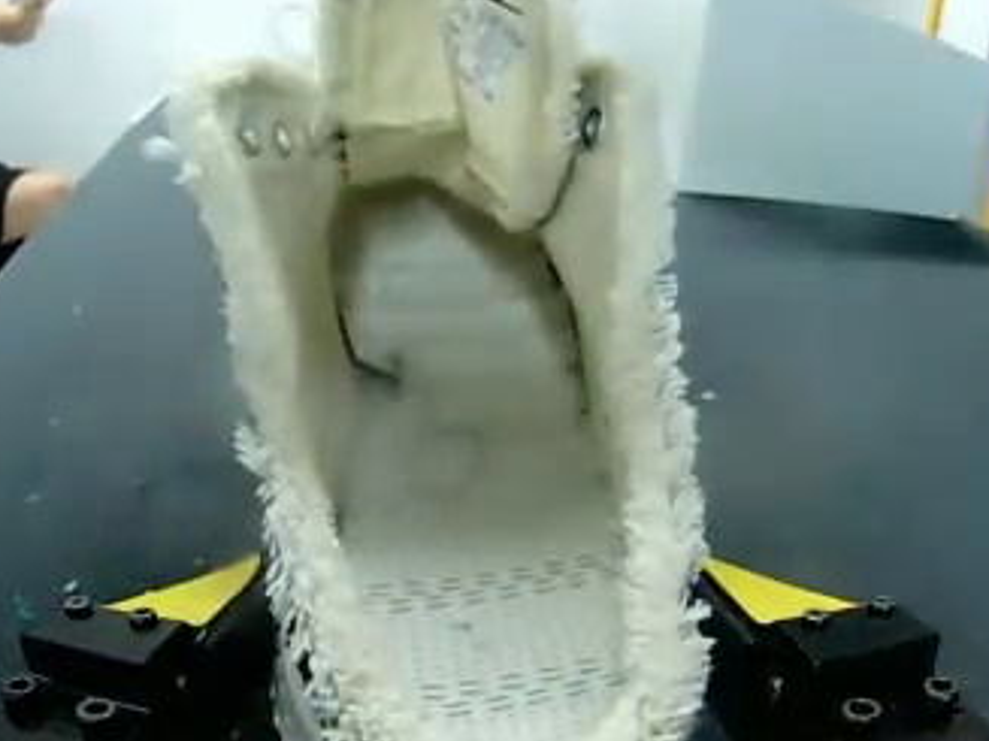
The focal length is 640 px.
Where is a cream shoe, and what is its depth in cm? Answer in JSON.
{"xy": [470, 533], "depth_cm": 13.3}
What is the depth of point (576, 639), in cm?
11.1
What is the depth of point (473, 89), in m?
0.16
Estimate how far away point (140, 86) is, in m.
1.34
